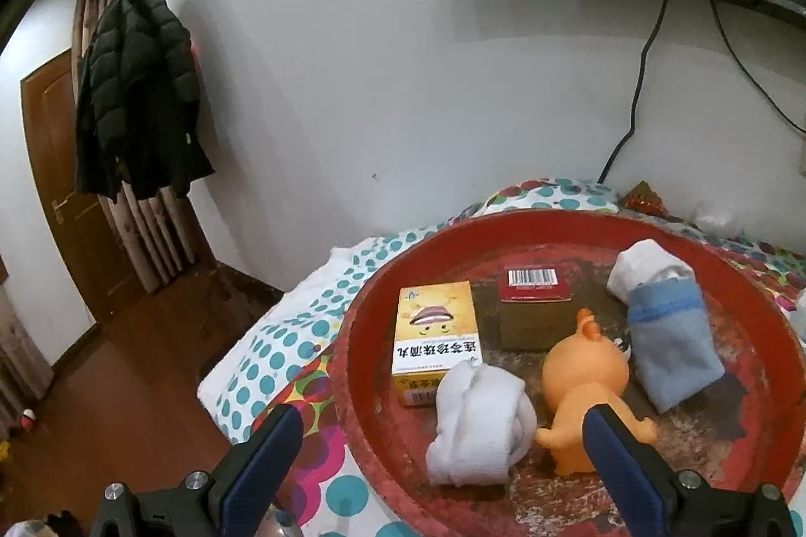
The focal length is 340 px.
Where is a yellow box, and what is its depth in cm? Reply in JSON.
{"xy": [436, 339], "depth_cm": 20.1}
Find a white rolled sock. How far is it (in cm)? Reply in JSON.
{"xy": [480, 439], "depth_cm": 13.3}
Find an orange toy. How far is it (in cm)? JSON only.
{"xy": [584, 390], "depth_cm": 14.4}
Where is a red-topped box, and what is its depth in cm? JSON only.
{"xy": [531, 306], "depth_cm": 20.2}
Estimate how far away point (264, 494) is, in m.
0.074
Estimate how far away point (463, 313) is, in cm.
21.7
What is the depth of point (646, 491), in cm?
6.2
